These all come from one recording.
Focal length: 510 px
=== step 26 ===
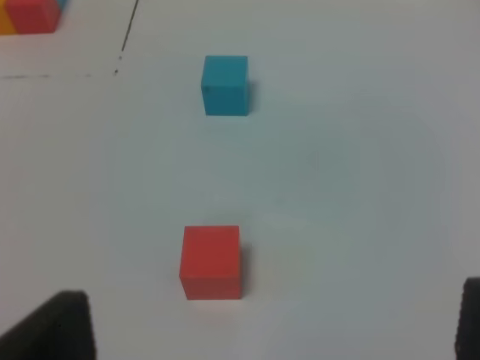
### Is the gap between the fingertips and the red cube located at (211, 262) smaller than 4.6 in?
No

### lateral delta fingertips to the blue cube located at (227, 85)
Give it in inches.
Left: 1 in

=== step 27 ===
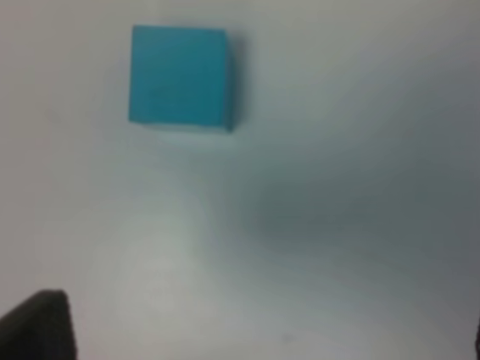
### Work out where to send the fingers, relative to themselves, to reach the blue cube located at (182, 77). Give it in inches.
Left: 1 in, up: 1 in, forward: 4 in

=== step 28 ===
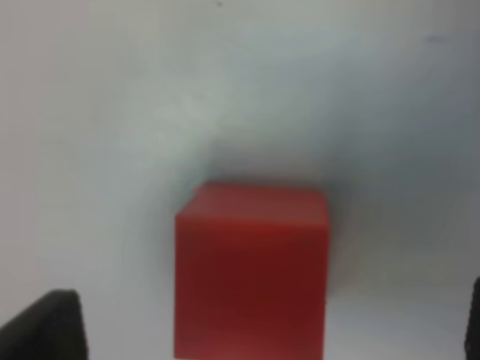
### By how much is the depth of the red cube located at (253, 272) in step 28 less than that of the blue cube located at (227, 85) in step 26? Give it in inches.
13 in

